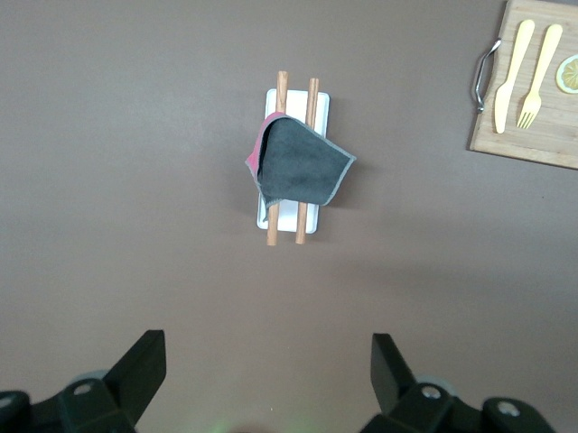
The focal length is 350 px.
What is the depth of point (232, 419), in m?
0.70
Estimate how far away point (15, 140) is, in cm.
63.1
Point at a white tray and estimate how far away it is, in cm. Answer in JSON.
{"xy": [293, 96], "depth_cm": 58.4}
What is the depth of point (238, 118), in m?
0.61
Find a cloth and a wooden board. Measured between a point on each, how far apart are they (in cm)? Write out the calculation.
Cloth: at (295, 164), depth ≈ 48.0 cm
Wooden board: at (548, 142), depth ≈ 57.6 cm
Difference in the image plane ≈ 42.4 cm
Depth difference = 57.6 - 48.0 = 9.6 cm
Distance = sqrt(difference in the image plane^2 + depth difference^2) = sqrt(42.4^2 + 9.6^2) = 43.5 cm
